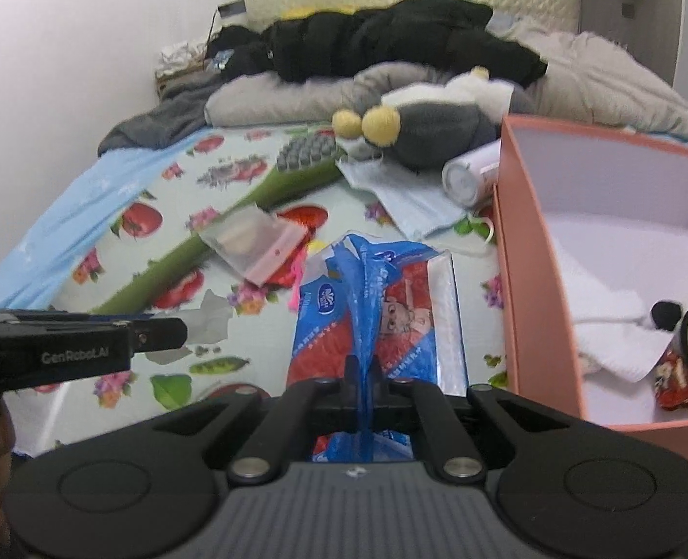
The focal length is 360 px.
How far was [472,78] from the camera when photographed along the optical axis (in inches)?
18.38

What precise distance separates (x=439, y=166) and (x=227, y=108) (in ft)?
1.71

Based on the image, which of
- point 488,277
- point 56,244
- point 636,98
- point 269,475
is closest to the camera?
point 269,475

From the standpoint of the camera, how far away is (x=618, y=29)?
1.20m

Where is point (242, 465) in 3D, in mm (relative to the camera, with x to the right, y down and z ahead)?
(-20, 36, 62)

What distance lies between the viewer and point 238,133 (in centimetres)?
67.0

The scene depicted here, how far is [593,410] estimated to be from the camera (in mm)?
211

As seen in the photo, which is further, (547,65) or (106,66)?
(106,66)

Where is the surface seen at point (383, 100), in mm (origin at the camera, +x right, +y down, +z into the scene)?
(56, -261, 479)

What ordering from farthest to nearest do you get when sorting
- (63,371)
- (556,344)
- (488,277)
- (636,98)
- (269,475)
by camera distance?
(636,98) > (488,277) > (556,344) > (63,371) > (269,475)

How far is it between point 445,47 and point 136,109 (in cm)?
163.3

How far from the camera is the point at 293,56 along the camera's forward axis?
674 millimetres

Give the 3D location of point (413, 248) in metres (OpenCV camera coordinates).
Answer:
(0.034, -0.015, 0.178)

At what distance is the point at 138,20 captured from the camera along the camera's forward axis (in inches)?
49.37

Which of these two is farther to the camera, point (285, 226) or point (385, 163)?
point (385, 163)

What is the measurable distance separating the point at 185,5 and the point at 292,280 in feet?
6.87

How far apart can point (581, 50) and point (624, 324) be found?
3.506ft

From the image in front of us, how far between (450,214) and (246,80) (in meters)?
0.69

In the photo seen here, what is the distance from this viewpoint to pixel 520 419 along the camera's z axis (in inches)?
3.17

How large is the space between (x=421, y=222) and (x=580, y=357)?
22.5cm

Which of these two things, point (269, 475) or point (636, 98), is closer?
point (269, 475)

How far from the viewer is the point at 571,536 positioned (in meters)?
0.04

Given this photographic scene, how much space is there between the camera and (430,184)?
458 mm
